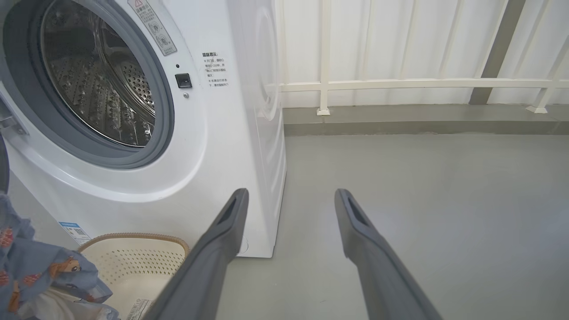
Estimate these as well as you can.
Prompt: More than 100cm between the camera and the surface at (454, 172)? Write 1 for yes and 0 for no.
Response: 0

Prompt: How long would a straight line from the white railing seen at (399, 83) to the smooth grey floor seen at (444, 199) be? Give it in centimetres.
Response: 59.5cm

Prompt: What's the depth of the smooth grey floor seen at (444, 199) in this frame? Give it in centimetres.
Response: 66.7cm

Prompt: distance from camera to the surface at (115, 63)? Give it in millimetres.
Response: 539mm

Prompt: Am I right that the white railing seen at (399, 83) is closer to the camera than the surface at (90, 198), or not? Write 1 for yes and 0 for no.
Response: 0

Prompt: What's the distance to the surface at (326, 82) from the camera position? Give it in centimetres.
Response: 101.9cm

